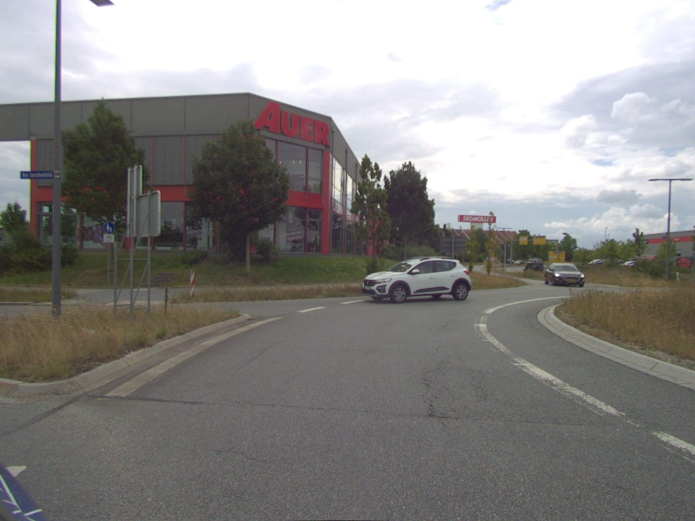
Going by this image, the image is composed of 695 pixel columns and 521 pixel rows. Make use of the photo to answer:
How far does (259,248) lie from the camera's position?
2668cm

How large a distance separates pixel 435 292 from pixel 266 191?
10262 millimetres

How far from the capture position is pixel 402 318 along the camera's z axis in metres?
11.6

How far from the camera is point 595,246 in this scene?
71919 millimetres

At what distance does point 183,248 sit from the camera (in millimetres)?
30070

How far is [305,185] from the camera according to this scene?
34.8 m

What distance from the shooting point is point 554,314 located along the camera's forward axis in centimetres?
1115

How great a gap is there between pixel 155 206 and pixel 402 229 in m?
24.9

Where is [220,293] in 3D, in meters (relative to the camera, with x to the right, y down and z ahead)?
(-5.28, 1.33, 17.96)

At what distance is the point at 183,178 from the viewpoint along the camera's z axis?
2998 centimetres

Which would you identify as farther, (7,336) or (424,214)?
(424,214)

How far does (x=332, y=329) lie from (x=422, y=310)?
493 cm

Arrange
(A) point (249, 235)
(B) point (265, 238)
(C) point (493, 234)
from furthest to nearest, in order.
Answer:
1. (C) point (493, 234)
2. (B) point (265, 238)
3. (A) point (249, 235)

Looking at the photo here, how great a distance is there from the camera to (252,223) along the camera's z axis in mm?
22770

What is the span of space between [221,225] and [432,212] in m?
16.1

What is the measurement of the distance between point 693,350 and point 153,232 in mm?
9577

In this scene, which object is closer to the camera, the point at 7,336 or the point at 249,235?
the point at 7,336

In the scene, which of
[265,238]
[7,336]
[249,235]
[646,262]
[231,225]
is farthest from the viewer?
[646,262]

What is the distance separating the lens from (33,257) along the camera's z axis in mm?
24444

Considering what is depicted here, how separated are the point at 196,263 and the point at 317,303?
45.4 feet

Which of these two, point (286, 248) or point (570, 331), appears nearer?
point (570, 331)

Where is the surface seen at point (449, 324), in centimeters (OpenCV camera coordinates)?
(240, 147, 1023)

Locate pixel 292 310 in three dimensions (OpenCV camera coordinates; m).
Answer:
(-1.76, 1.56, 14.00)
